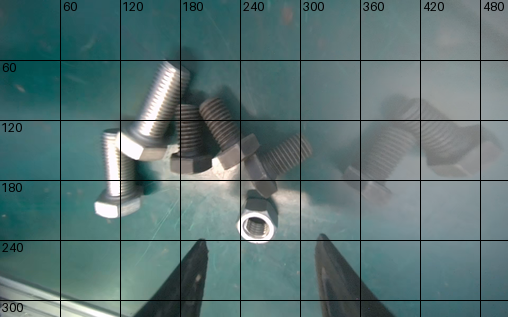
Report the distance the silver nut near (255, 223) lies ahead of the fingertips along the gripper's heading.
Approximately 0.8 in.
